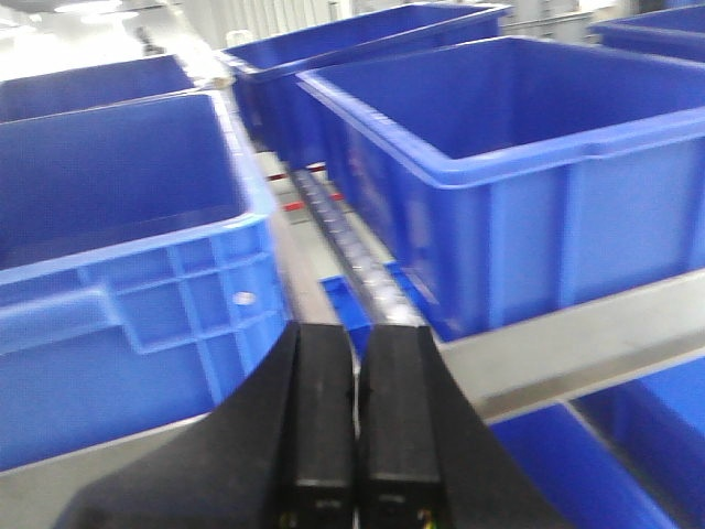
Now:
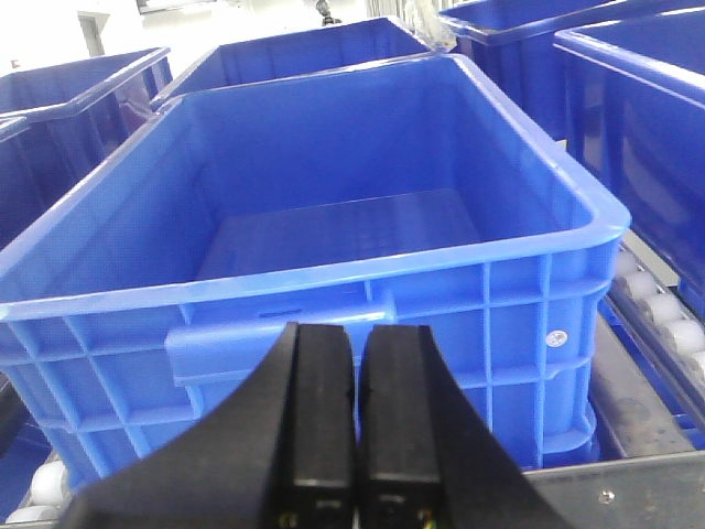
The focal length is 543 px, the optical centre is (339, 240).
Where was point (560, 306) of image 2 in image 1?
[239, 274]
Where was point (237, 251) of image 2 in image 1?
hidden
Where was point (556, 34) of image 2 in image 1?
[298, 74]
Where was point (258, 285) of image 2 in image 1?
out of view
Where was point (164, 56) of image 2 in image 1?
out of view
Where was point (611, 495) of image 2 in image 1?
hidden
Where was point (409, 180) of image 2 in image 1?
[191, 199]
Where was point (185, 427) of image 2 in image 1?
out of view
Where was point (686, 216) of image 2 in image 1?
[382, 210]
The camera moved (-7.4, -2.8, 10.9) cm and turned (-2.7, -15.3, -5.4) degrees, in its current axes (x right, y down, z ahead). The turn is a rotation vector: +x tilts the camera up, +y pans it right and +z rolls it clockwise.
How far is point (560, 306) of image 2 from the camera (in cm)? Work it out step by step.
Same point in image 1: (239, 274)
Lens distortion: small
Corrected for the turn = (239, 274) rotated by (2.7, 15.3, 5.4) degrees = (384, 245)
Parallax in x = 384 - 560 = -176 px
Pixels from centre = 384 - 339 = 45 px
Depth = (focal length * move right - pixels from centre * move ahead) / parallax = (543 * (-7.4) - 45 * 10.9) / (-176) = (-4018.2 - 490.5) / (-176) = -4508.7 / (-176) = 25.6 cm
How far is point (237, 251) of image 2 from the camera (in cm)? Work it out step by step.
Same point in image 1: hidden, so can't triangulate
Depth ≈ 59.8 cm
